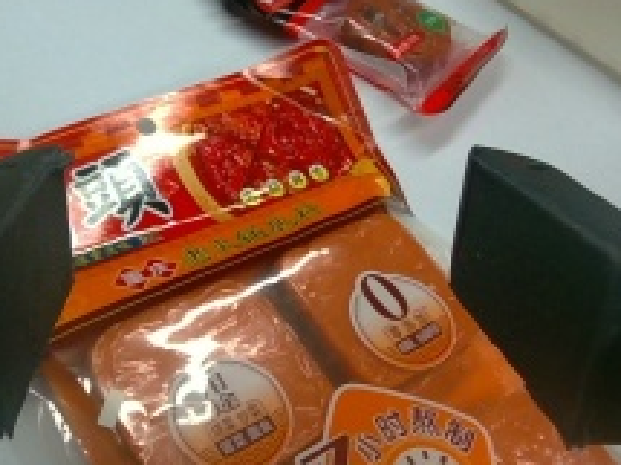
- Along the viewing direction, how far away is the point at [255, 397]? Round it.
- 7in
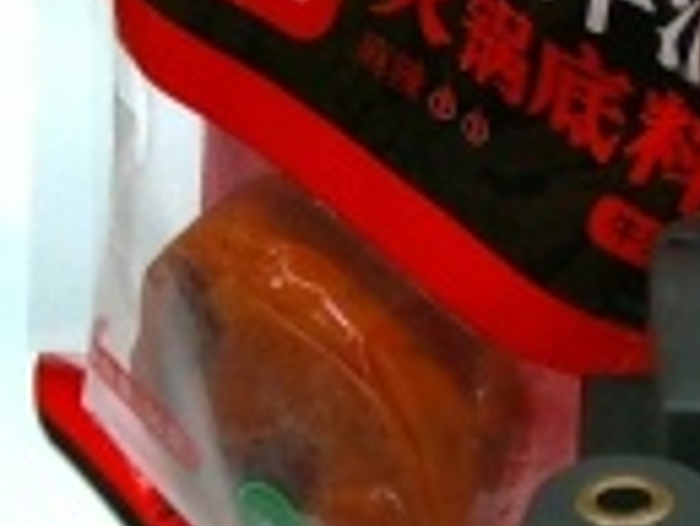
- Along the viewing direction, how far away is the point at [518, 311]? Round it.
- 5in
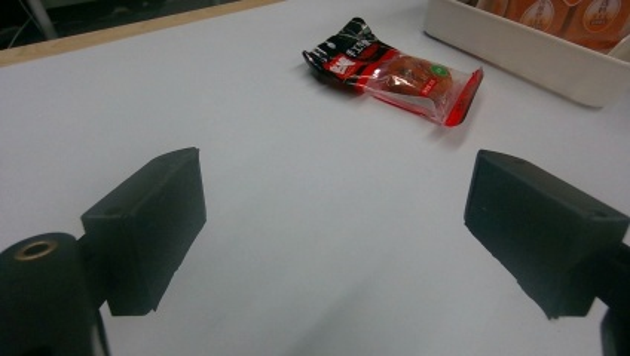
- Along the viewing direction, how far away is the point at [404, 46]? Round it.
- 15in
